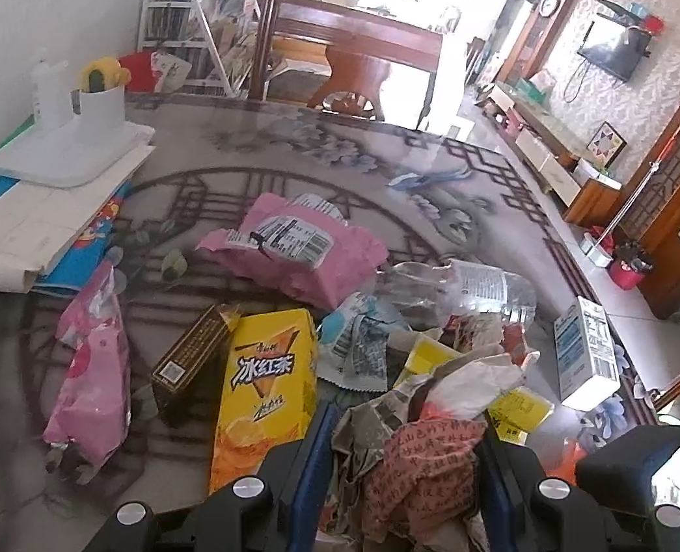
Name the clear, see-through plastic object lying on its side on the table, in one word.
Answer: Bottle
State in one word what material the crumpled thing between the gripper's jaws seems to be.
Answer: Paper
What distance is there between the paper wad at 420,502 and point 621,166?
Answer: ~3095 millimetres
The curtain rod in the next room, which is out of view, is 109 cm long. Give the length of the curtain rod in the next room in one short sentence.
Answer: The curtain rod is 109 cm long.
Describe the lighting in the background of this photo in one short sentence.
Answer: The background is brightly lit and washed out near the top.
